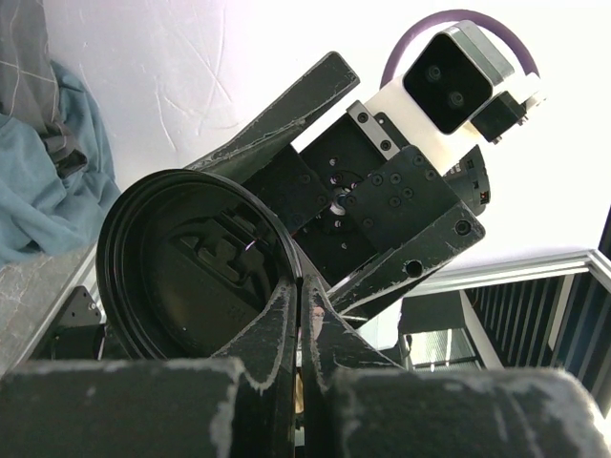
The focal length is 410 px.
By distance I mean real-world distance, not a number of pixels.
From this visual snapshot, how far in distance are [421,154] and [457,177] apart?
79mm

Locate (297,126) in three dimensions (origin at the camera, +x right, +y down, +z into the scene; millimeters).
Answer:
(-4, -51, 206)

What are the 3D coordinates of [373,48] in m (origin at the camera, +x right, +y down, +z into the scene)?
(0.105, -0.278, 0.632)

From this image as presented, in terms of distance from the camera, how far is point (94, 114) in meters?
0.635

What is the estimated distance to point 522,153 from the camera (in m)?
0.737

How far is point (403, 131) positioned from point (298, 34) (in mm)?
456

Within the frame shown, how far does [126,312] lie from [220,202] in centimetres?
6.5

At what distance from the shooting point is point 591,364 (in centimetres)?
285.8

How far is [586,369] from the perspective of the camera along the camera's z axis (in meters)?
2.899

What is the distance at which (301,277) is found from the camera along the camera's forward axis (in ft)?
0.453

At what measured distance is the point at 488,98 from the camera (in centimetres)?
19.9

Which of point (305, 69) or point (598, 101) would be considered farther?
point (598, 101)

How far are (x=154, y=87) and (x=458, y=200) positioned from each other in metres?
0.580

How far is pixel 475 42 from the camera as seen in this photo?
0.199 meters

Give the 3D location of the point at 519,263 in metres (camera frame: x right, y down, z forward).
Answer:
(0.460, 0.075, 0.883)

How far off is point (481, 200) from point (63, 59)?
635 millimetres

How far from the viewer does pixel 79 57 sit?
62.0 cm

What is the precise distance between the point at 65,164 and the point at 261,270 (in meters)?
0.499

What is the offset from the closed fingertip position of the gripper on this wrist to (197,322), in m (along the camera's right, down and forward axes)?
(-0.044, 0.021, 0.026)

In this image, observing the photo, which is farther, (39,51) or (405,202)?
(39,51)

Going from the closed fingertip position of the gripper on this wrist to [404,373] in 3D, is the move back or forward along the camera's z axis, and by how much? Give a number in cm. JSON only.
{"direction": "back", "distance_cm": 11.6}

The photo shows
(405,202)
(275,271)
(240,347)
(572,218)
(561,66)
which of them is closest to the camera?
(240,347)

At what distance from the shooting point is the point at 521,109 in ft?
0.655

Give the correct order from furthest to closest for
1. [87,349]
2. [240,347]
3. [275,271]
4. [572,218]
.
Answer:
[572,218] → [87,349] → [275,271] → [240,347]

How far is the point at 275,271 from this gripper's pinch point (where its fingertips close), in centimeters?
1.3

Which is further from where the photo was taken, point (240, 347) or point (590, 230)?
point (590, 230)

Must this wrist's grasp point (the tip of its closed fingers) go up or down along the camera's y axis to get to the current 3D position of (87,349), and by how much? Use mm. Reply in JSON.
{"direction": "down", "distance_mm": 129}
